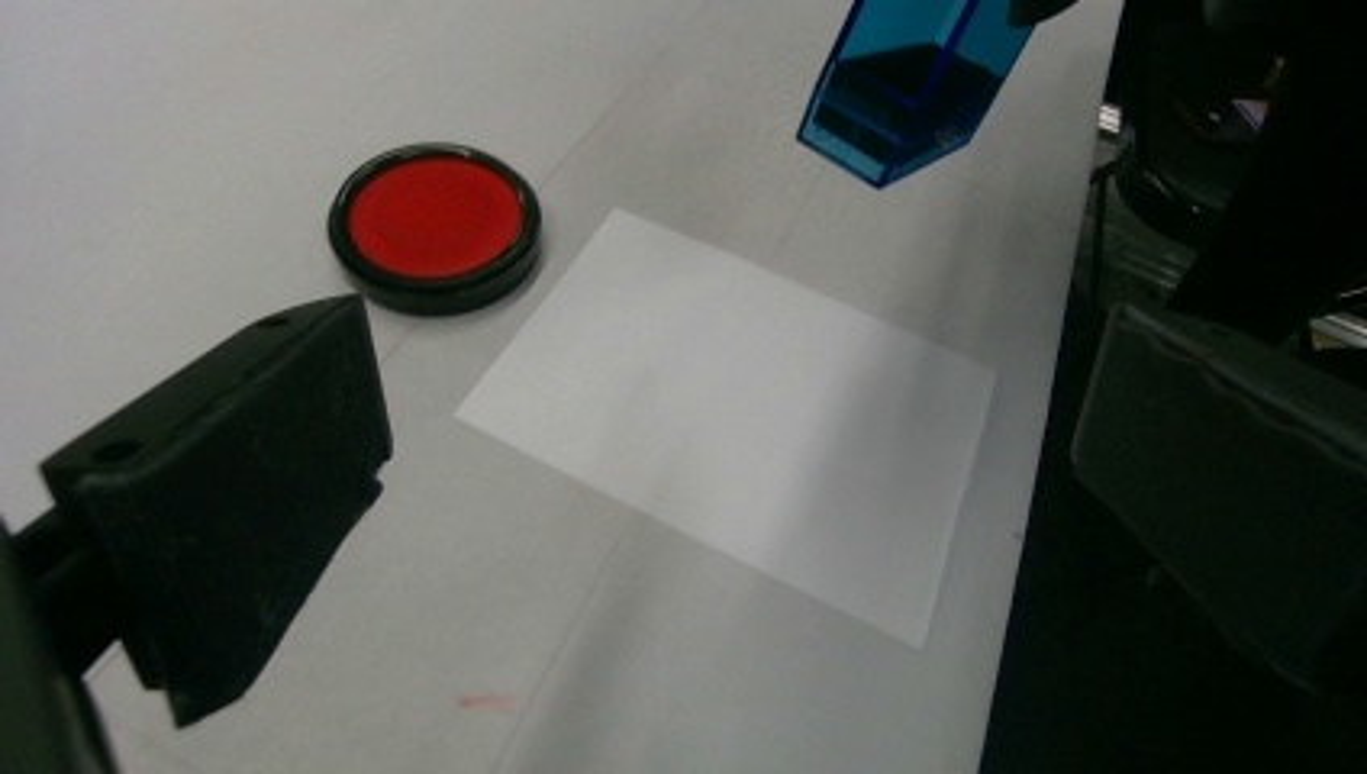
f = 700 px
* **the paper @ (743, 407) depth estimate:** 8.8 inches.
